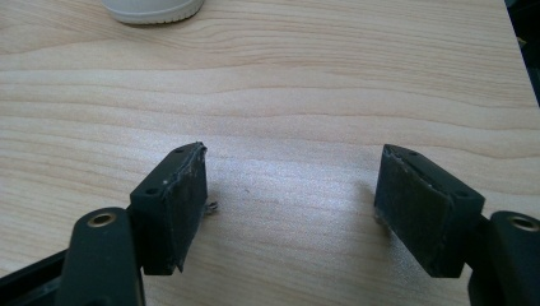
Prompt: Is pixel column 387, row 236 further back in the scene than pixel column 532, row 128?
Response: No

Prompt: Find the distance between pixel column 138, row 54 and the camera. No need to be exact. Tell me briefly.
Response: Roughly 14 cm.

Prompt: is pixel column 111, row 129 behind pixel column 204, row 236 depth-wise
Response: Yes

